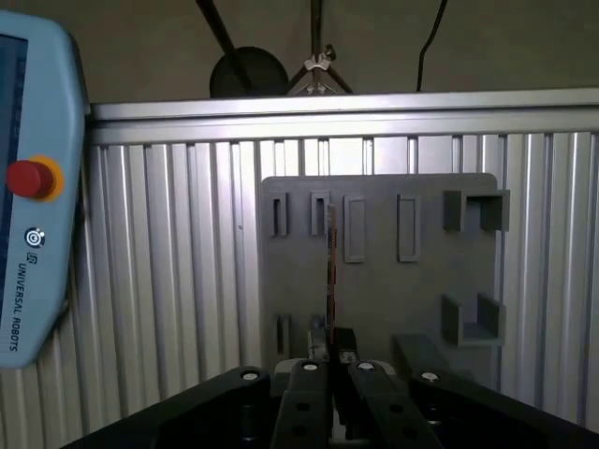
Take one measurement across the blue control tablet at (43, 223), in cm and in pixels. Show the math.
Physical size ≈ 26.4 cm
Edge pixels: (43, 20), (43, 341)
Apparent size = 341 - 20 = 321 px
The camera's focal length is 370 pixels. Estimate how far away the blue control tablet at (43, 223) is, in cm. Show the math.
Depth = focal length * physical size / apparent size = 370 * 26.4 / 321 = 30.4 cm
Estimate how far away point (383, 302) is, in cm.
33.2
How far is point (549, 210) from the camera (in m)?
0.327
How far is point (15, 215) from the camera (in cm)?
30.1
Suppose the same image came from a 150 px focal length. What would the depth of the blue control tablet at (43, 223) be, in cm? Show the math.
Depth = focal length * physical size / apparent size = 150 * 26.4 / 321 = 12.3 cm
